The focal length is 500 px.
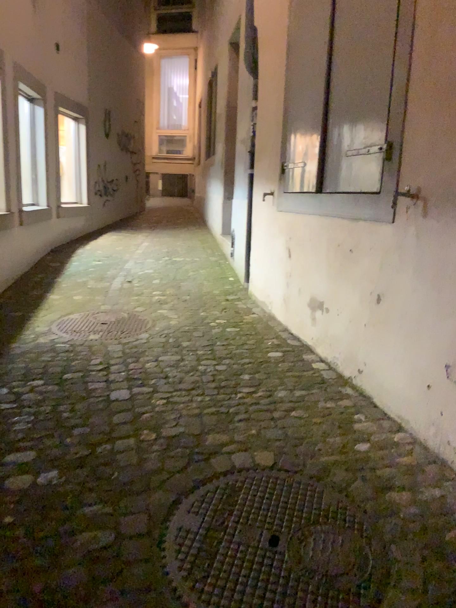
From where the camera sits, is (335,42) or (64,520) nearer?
(64,520)

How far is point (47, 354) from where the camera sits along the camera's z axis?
303 centimetres

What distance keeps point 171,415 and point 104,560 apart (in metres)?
0.86

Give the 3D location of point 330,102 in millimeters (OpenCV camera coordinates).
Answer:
(588, -1114, 2873)

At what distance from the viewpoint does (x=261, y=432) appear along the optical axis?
2244mm

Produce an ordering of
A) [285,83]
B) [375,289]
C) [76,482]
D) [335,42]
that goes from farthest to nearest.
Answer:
[285,83] → [335,42] → [375,289] → [76,482]

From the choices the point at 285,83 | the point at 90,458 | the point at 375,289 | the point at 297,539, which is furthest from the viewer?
the point at 285,83

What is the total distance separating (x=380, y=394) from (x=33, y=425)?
1661 millimetres

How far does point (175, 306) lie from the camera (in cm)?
403

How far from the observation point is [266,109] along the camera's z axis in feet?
12.9

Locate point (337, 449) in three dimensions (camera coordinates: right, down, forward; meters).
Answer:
(0.47, 0.64, 2.13)

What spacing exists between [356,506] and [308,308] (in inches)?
63.3

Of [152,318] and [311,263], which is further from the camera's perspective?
[152,318]

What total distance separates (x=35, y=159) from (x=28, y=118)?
0.38m

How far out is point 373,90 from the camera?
8.02ft

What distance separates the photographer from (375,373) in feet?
8.32

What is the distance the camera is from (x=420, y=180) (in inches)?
84.1

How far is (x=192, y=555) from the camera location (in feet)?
5.21

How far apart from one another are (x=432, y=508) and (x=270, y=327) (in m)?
1.95

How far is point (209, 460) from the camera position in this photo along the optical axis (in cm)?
203

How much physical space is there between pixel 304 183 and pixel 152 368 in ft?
4.94

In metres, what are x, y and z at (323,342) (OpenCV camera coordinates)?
(0.59, 0.27, 3.08)

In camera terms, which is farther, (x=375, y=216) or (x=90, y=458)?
(x=375, y=216)
